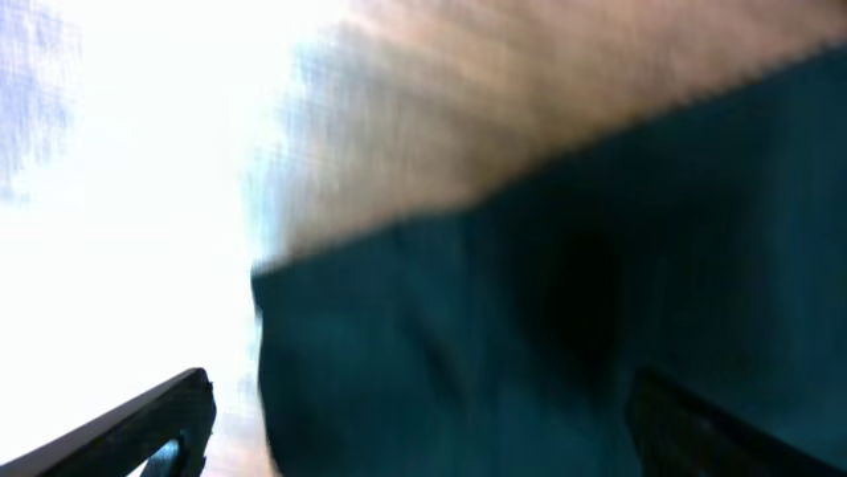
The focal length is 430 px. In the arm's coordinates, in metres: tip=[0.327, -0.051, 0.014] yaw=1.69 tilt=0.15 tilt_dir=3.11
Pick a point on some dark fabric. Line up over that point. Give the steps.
Dark fabric: at (463, 331)
Spot straight below the gripper: (419, 344)
Gap right in the image ≈ 0.013 m
Gap up in the image ≈ 0.004 m
Image right, in the arm's axes = (cos(yaw), sin(yaw)) = (cos(1.69), sin(1.69)) = (-0.119, 0.993)
Image up, in the arm's axes = (-sin(yaw), cos(yaw)) = (-0.993, -0.119)
Move = gap right × image right + gap up × image up = 0.013 × (-0.119, 0.993) + 0.004 × (-0.993, -0.119) = (-0.006, 0.012) m
New position = tip + move = (0.327, -0.051) + (-0.006, 0.012) = (0.321, -0.039) m
Distance to move = √((-0.006)² + 0.012²) = 0.013 m
Lined up before the move (within 0.02 m)? 0.013 < 0.02, so yes
